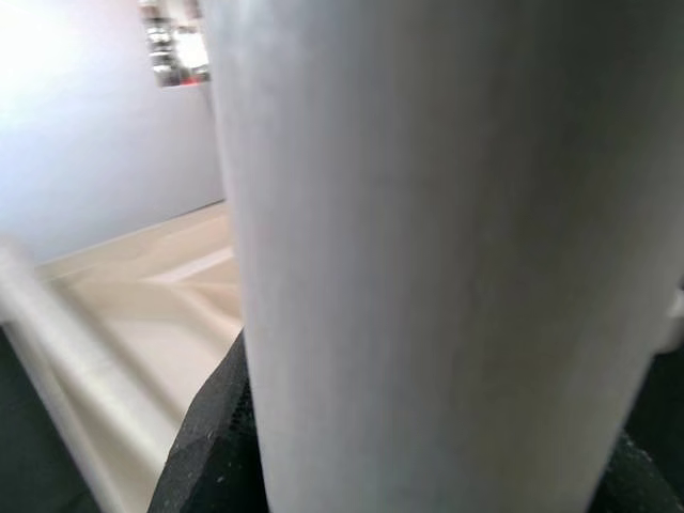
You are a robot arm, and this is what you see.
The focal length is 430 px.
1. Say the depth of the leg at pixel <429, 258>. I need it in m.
0.047 meters
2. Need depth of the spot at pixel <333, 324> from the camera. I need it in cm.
5.3 centimeters
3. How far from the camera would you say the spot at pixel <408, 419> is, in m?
0.056 meters
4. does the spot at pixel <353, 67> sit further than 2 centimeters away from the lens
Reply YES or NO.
YES
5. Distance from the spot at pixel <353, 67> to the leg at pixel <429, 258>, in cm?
2.1 centimeters
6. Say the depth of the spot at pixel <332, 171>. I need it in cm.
4.6 centimeters
